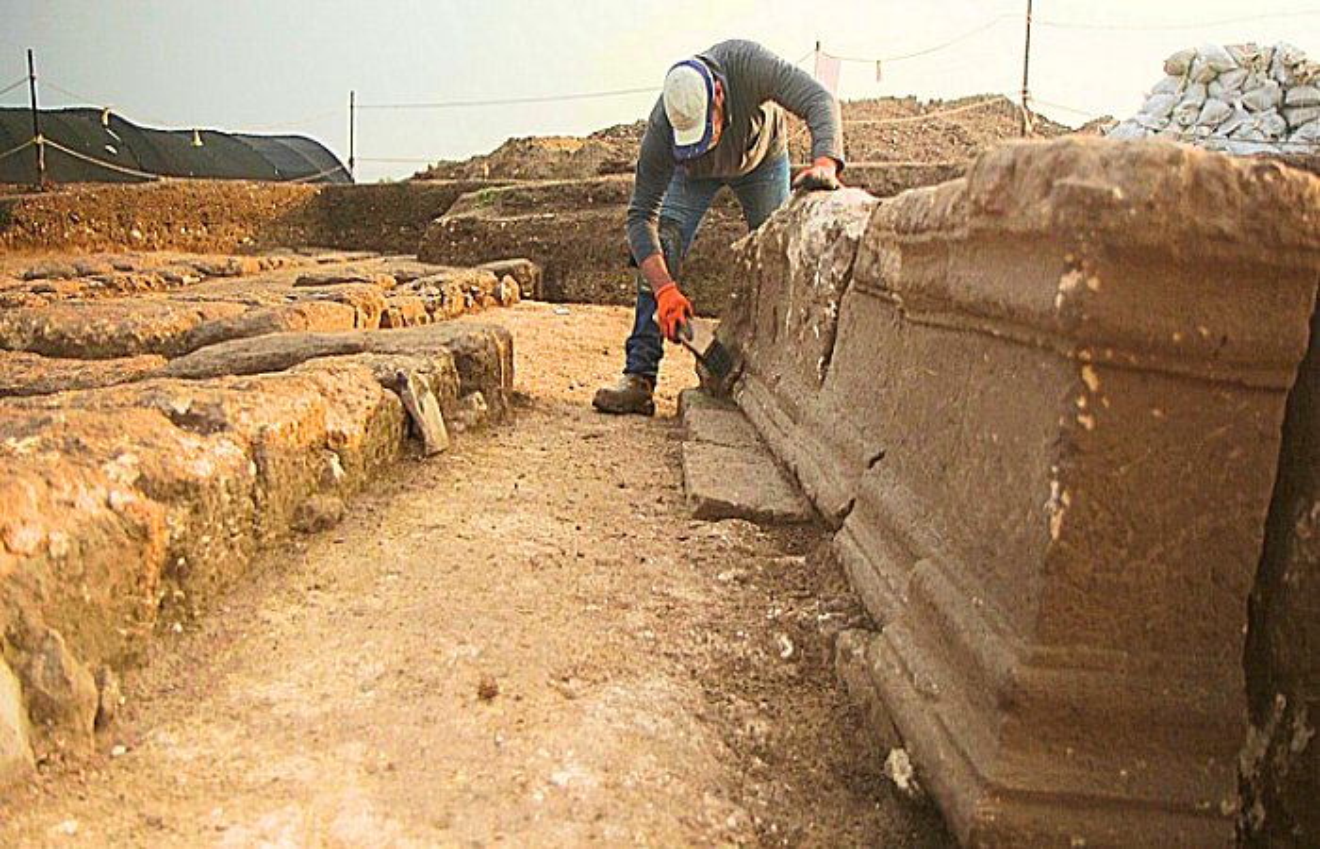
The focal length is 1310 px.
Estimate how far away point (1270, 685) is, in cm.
190.4
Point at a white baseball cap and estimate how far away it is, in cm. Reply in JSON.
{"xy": [689, 106], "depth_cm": 370.0}
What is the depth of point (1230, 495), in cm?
187.8
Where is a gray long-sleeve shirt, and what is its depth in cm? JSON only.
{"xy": [740, 134], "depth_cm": 393.2}
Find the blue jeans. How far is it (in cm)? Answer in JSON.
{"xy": [685, 227], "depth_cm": 409.2}
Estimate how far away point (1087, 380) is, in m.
1.864
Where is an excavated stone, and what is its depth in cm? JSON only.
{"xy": [408, 342], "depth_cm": 344.2}
